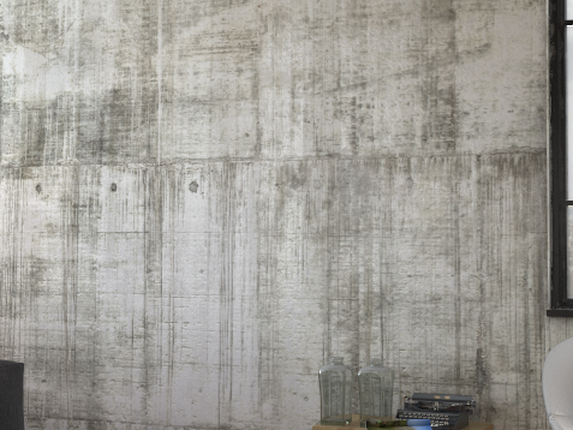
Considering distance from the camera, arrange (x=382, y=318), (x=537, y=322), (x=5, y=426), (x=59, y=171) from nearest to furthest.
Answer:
(x=5, y=426) < (x=537, y=322) < (x=382, y=318) < (x=59, y=171)

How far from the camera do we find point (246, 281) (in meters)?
6.67

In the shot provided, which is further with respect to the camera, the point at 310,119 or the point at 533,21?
the point at 310,119

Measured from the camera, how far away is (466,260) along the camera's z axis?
6.06m

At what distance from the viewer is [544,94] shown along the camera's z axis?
232 inches

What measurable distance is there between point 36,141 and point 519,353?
3582mm

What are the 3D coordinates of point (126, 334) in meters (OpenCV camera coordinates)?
(-1.02, 0.77, 7.03)

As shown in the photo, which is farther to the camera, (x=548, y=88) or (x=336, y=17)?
(x=336, y=17)

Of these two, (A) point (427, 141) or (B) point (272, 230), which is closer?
(A) point (427, 141)

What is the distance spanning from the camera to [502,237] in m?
5.98

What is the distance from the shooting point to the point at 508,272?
595 centimetres

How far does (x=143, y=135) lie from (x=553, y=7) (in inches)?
109

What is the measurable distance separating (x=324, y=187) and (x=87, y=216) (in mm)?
1721

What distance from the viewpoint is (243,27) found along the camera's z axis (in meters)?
6.75

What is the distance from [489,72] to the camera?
6037mm

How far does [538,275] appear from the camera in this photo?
5879 mm

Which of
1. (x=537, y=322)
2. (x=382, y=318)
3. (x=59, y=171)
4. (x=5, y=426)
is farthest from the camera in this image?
(x=59, y=171)

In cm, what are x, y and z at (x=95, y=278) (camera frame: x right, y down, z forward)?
(-125, 41, 715)

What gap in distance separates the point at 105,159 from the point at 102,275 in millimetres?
766

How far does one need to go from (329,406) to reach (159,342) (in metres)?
1.54

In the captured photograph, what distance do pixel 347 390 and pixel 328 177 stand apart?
4.41ft

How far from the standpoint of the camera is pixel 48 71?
291 inches

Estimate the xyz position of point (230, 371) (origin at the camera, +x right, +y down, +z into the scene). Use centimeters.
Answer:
(-34, 97, 669)
